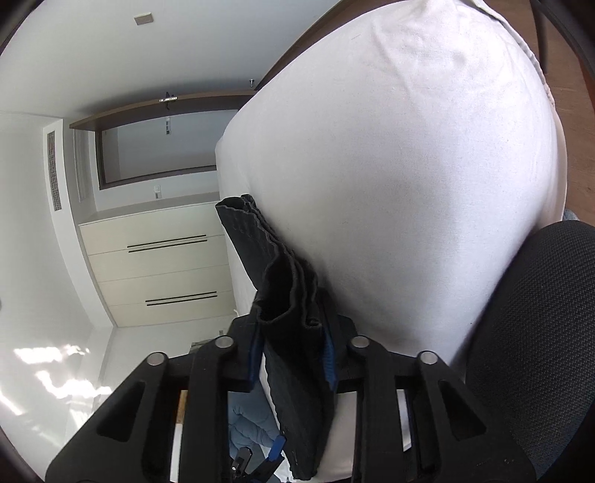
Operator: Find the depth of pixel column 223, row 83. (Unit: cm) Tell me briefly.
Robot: Pixel column 223, row 83 is at a depth of 184.7 cm.
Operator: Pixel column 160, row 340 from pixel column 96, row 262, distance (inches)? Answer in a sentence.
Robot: In the real scene, pixel column 160, row 340 and pixel column 96, row 262 are separated by 51.5 in, point to point.
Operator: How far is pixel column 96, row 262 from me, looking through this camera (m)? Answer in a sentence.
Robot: From the viewpoint of this photo, pixel column 96, row 262 is 2.080 m away.
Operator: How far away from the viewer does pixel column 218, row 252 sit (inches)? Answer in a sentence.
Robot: In this image, the depth of pixel column 218, row 252 is roughly 103.7 in.
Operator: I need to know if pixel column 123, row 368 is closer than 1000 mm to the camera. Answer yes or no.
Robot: no
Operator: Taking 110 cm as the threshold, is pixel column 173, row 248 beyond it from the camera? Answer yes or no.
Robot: yes
